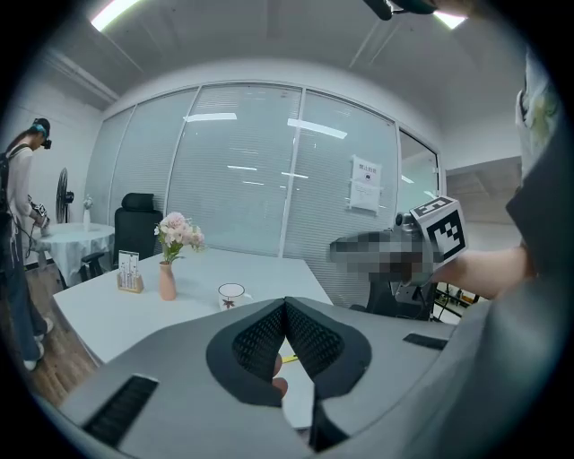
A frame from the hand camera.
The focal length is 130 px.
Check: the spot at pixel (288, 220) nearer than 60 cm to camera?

No

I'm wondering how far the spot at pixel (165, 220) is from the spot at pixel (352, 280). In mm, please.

1458 mm

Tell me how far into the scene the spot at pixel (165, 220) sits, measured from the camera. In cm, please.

32.9 cm

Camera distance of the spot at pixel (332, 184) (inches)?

44.4 in

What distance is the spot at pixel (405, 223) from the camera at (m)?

0.168 m

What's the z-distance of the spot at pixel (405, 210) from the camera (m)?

1.296 m

